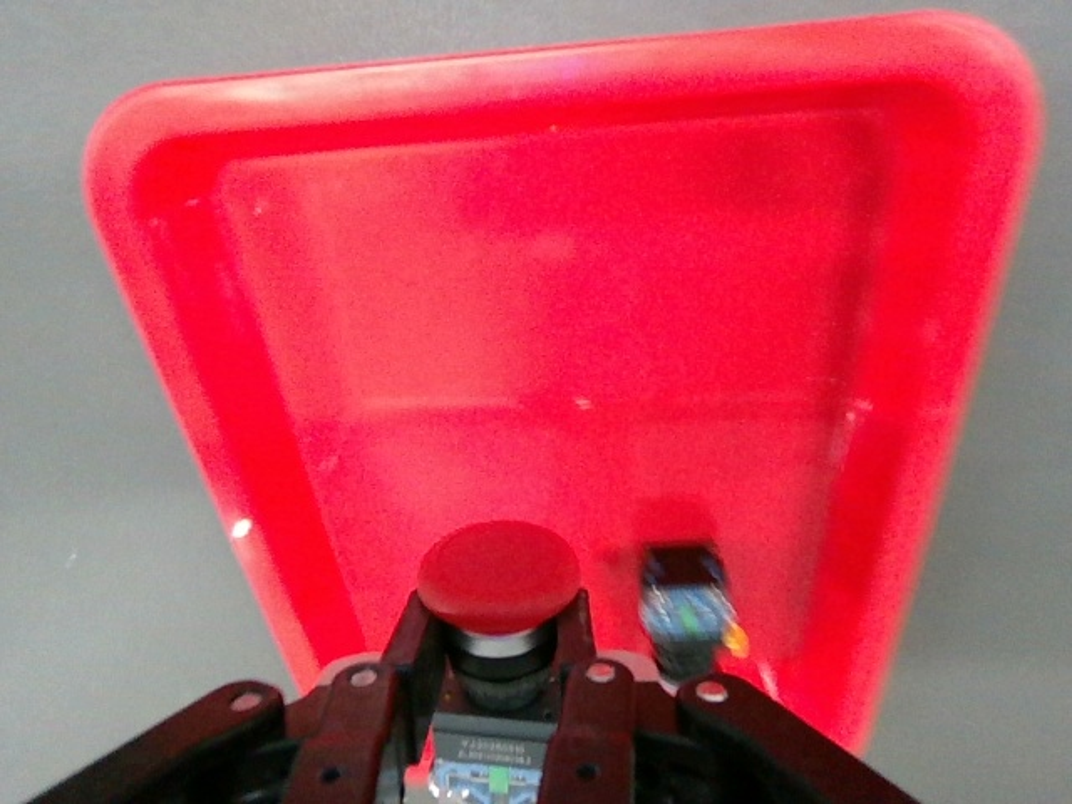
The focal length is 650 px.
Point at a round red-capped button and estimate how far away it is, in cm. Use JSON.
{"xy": [498, 577], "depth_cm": 15.3}
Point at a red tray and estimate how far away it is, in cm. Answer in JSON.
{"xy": [170, 334], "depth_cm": 21.7}
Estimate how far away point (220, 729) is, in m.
0.102
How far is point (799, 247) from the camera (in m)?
0.212
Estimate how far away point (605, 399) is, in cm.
24.8
